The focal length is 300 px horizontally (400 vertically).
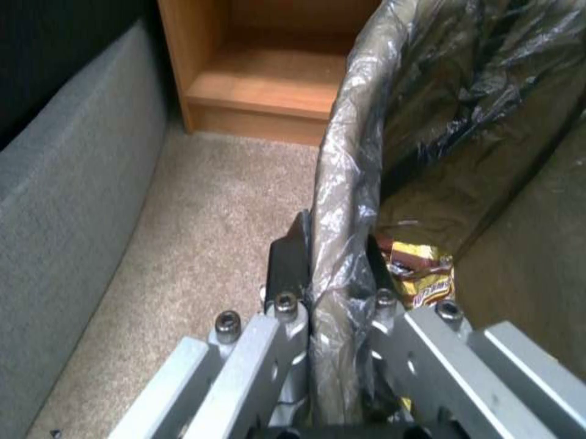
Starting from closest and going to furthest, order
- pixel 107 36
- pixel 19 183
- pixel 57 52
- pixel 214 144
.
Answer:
pixel 19 183, pixel 57 52, pixel 107 36, pixel 214 144

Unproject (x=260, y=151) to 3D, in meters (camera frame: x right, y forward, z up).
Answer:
(-0.065, 0.613, 0.107)

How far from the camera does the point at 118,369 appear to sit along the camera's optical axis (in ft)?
1.258

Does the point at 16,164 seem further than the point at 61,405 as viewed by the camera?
No

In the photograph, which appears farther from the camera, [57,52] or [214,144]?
[214,144]

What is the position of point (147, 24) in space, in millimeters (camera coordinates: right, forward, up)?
(-243, 500, 248)

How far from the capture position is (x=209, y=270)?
1.520 feet

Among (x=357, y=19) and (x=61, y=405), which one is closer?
(x=61, y=405)

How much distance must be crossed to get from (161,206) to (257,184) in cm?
17.4

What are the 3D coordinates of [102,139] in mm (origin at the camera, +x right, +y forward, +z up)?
(-258, 406, 83)

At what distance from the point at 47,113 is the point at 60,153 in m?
0.039

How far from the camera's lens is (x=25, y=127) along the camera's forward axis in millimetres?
324

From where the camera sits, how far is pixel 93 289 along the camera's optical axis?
1.352 ft

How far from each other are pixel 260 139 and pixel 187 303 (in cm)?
30.8

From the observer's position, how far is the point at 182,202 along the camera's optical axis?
53.7 centimetres

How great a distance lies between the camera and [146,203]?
1.742ft

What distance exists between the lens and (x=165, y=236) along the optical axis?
19.53 inches

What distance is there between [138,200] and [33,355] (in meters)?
0.220

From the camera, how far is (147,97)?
509mm

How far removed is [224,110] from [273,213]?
21.0 centimetres

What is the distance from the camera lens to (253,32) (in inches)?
29.22

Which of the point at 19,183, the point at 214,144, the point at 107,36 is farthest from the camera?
the point at 214,144

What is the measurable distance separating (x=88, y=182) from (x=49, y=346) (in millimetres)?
155
